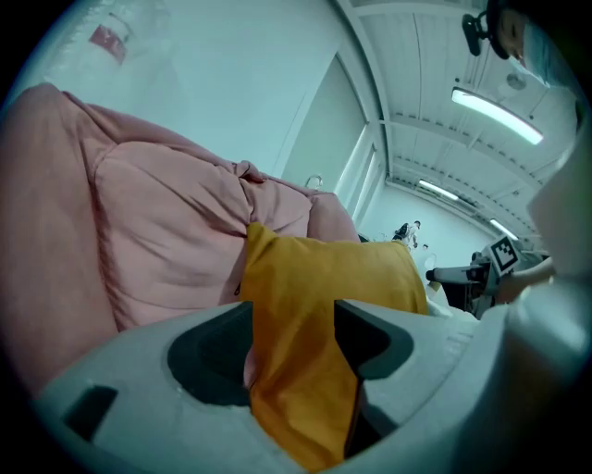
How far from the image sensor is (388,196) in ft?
14.044

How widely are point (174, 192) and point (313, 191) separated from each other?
0.335m

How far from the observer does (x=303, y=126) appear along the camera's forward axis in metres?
1.090

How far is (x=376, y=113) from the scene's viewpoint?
69.16 inches

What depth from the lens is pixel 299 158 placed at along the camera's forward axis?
1.253 metres

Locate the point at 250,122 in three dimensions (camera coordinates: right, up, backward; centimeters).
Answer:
(-26.9, 64.2, -65.9)

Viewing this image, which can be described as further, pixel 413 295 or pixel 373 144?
pixel 373 144

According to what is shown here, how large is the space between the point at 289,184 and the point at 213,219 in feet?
0.699

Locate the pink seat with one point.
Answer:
[158,223]

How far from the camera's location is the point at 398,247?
0.866ft

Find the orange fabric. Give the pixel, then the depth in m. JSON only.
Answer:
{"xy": [315, 305], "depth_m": 0.149}

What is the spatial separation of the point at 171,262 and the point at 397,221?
17.669 feet

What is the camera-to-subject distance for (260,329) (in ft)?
0.461

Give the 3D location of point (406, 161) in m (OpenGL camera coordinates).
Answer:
(3.014, 1.983, -2.994)

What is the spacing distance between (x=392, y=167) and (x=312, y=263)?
187.00 inches

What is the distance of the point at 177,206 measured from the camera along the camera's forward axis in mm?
112

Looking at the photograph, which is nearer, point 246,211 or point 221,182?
point 221,182

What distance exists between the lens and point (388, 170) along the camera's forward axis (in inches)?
148.00

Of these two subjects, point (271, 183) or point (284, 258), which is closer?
point (284, 258)
